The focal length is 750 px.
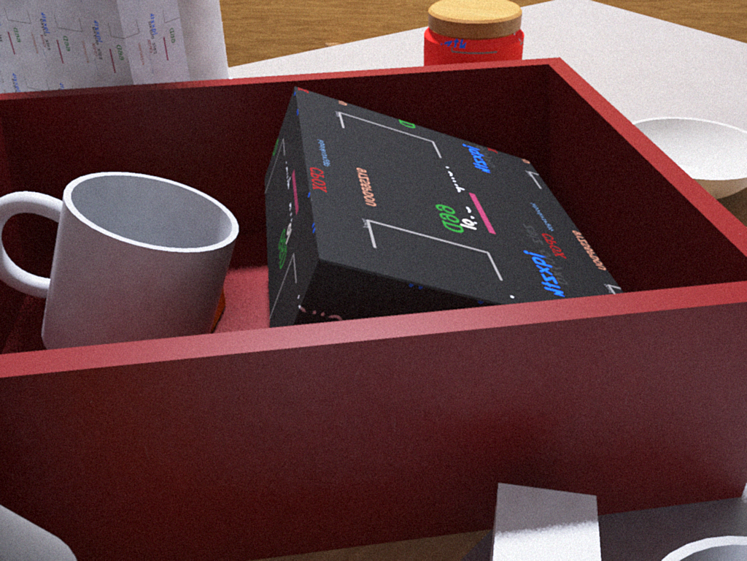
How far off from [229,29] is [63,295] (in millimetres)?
2926

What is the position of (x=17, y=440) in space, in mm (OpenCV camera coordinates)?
(-133, 60, 280)

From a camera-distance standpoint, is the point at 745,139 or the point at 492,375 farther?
the point at 745,139

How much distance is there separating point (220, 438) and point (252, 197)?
290 millimetres

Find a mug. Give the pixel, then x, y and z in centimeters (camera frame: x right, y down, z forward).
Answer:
(120, 271), at (-11.4, -0.4, 33.7)

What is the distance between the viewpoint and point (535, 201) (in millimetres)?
459

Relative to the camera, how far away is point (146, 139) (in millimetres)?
518

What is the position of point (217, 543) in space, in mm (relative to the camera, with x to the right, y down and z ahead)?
(-68, 115, 328)

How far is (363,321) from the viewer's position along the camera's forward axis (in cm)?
28.5

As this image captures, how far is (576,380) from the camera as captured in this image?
302 millimetres

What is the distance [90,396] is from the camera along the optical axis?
27.2 centimetres

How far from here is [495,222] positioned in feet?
1.336

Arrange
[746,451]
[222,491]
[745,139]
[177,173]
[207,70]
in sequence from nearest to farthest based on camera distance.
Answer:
1. [222,491]
2. [746,451]
3. [177,173]
4. [745,139]
5. [207,70]

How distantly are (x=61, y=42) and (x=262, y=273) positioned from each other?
23.0 cm

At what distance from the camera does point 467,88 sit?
0.530 m

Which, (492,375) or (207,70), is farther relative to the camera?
(207,70)

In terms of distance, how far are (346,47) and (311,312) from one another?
719 mm

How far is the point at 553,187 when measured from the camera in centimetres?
54.1
